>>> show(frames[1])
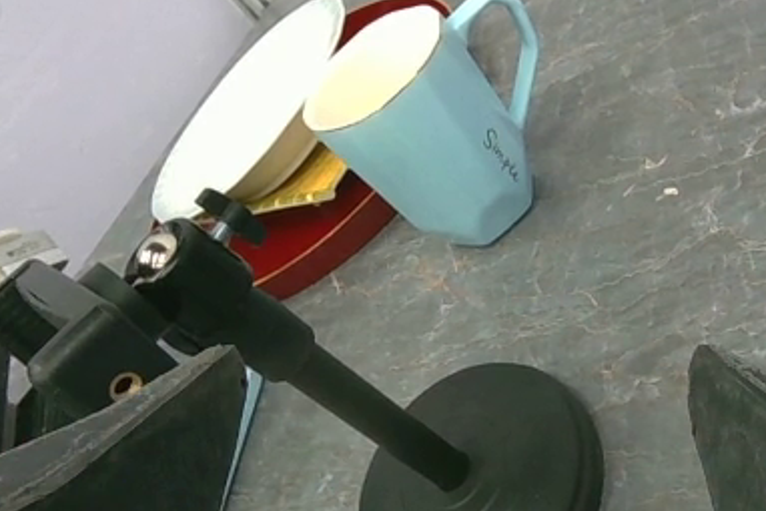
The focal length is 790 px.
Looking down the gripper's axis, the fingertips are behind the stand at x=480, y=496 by 5 cm.
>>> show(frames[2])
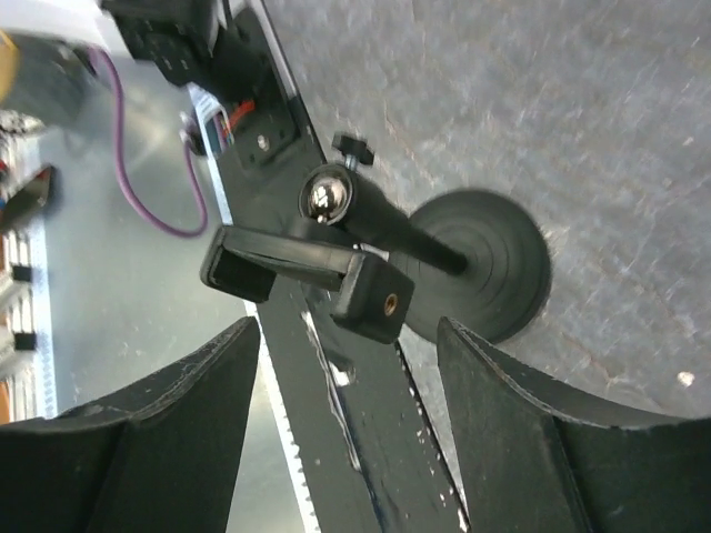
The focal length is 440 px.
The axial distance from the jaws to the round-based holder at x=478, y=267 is 11 cm.
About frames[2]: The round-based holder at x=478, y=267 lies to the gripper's right.
